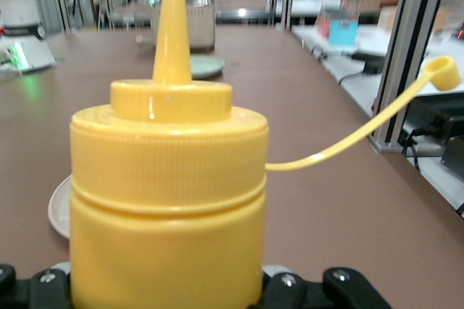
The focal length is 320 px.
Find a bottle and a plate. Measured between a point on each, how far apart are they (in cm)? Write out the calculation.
Bottle: pixel (166, 242), depth ≈ 7.8 cm
Plate: pixel (58, 203), depth ≈ 45.1 cm
Offset across the image ≈ 20.5 cm
Depth offset = 45.1 − 7.8 = 37.3 cm
Straight-line distance = √(offset across the image² + depth offset²) = √(20.5² + 37.3²) = 42.6 cm
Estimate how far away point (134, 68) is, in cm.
108.8
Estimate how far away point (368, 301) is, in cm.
9.0
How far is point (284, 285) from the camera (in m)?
0.11
